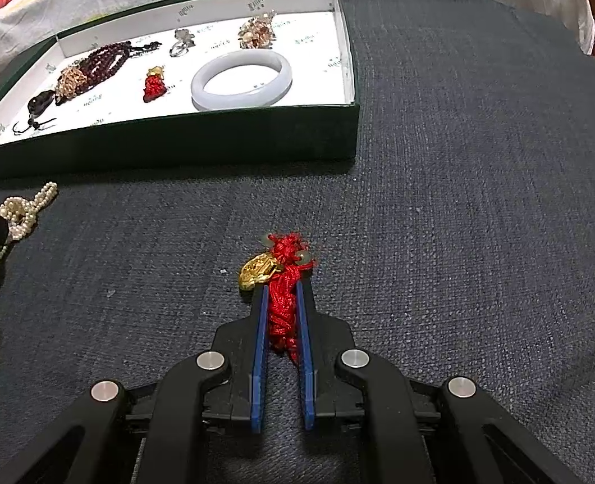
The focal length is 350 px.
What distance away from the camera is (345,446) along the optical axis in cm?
10.2

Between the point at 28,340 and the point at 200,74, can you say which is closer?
the point at 28,340

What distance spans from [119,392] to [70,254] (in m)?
0.121

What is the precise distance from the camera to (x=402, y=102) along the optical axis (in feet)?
0.638

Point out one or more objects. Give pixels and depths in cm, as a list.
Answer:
- dark tabletop (475, 179): 15.7 cm
- red-and-gold charm (279, 281): 12.8 cm

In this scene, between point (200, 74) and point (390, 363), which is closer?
point (390, 363)

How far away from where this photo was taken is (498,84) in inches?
8.06

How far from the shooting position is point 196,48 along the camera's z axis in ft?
0.827

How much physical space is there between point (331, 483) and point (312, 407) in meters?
0.052

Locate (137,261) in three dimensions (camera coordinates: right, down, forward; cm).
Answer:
(-7.4, 1.0, 14.8)

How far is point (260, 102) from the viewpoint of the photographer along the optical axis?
193 millimetres

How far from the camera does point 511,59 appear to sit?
22.8 centimetres

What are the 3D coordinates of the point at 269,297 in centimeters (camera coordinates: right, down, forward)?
(-1.0, 1.9, 11.8)

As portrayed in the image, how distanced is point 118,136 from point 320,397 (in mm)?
155

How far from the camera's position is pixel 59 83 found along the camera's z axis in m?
0.230

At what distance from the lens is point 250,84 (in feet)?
0.696

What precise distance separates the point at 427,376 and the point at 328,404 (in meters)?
0.059

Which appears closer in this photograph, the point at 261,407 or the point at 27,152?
the point at 261,407
